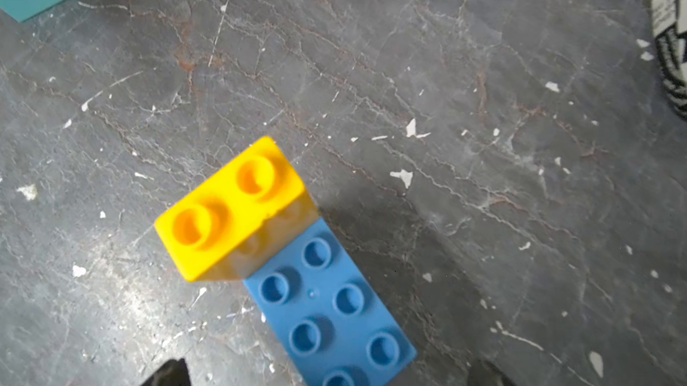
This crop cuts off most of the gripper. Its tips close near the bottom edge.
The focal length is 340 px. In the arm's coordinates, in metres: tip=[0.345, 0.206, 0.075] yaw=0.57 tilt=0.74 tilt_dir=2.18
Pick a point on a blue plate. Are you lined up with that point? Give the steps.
Blue plate: at (332, 323)
Going straight down, the gripper lands at: (334, 373)
Offset right in the image ≈ 0.000 m
Offset up in the image ≈ 0.012 m
Image right, in the arm's axes = (cos(yaw), sin(yaw)) = (cos(0.57), sin(0.57)) = (0.842, 0.540)
Image up, in the arm's axes = (-sin(yaw), cos(yaw)) = (-0.540, 0.842)
Move = offset right · image right + offset up · image up = 0.000 · (0.842, 0.540) + 0.012 · (-0.540, 0.842) = (-0.006, 0.010) m
New position = tip + move = (0.345, 0.206) + (-0.006, 0.010) = (0.339, 0.216) m
Length of the move = √((-0.006)² + 0.010²) = 0.012 m
Lined up (within 0.02 m)? 0.012 < 0.02, so yes
